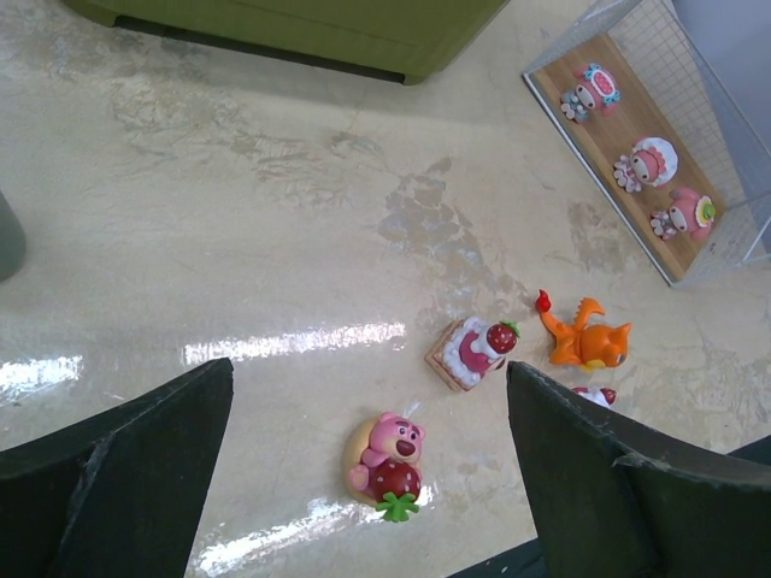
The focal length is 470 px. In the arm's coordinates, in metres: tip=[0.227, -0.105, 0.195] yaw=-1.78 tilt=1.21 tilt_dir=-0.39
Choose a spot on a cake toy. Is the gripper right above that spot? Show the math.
Cake toy: at (472, 346)
Where the gripper would land: (258, 412)
Error right in the image ≈ 0.139 m
Error up in the image ≈ 0.048 m
Image right, in the arm's axes = (cos(yaw), sin(yaw)) = (cos(-1.78), sin(-1.78)) = (-0.208, -0.978)
Image up, in the arm's axes = (-sin(yaw), cos(yaw)) = (0.978, -0.208)
Move = error right × image right + error up × image up = 0.139 × (-0.208, -0.978) + 0.048 × (0.978, -0.208) = (0.018, -0.146) m
Goal = tip + move = (0.227, -0.105) + (0.018, -0.146) = (0.245, -0.251) m
Distance to move = √(0.018² + (-0.146)²) = 0.147 m
Lined up (within 0.02 m)? 0.147 ≥ 0.02, so no
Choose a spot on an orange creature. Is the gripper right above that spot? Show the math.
Orange creature: at (587, 346)
Where the gripper would land: (258, 412)
Error right in the image ≈ 0.265 m
Error up in the image ≈ 0.061 m
Image right, in the arm's axes = (cos(yaw), sin(yaw)) = (cos(-1.78), sin(-1.78)) = (-0.208, -0.978)
Image up, in the arm's axes = (-sin(yaw), cos(yaw)) = (0.978, -0.208)
Move = error right × image right + error up × image up = 0.265 × (-0.208, -0.978) + 0.061 × (0.978, -0.208) = (0.005, -0.272) m
Goal = tip + move = (0.227, -0.105) + (0.005, -0.272) = (0.232, -0.377) m
Distance to move = √(0.005² + (-0.272)²) = 0.272 m
Lined up (within 0.02 m)? 0.272 ≥ 0.02, so no
